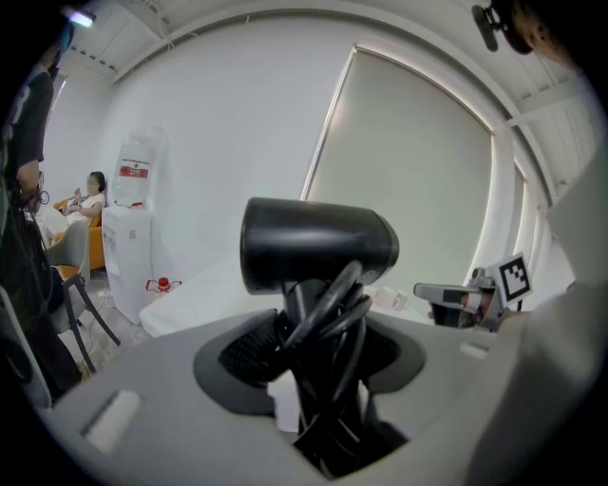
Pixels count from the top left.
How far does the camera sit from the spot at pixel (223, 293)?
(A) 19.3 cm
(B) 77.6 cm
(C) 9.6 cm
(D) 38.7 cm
(D)
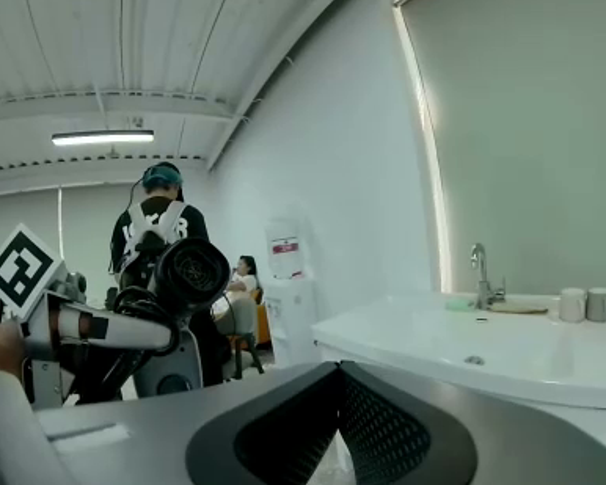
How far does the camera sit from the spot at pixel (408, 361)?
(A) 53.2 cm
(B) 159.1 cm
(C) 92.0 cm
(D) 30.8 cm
(A)
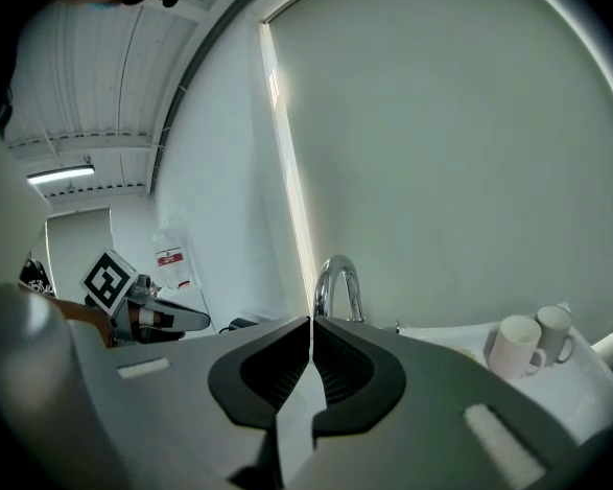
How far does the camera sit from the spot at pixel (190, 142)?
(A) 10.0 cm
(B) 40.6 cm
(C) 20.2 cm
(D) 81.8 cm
(D)
